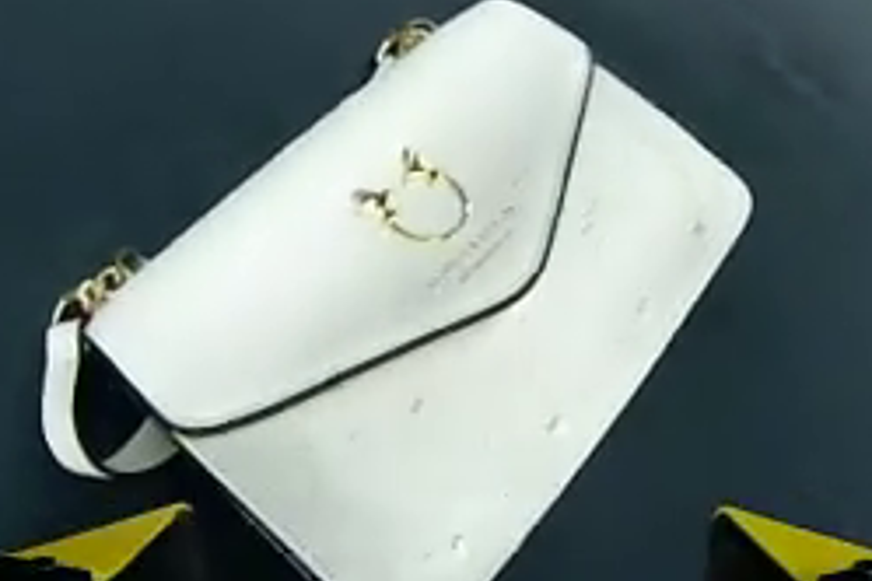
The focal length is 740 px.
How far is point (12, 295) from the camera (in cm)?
24.4
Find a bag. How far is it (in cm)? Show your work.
Location: (418, 316)
Edge pixels: (239, 190), (586, 456)
Size in pixels = √((586 − 239)² + (456 − 190)²) = 437 px
Real size ≈ 13.3 cm
Distance from the camera = focal length × real size ÷ size in pixels = 740 × 13.3 ÷ 437 = 22.5 cm
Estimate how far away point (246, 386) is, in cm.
19.6
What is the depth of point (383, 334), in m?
0.210
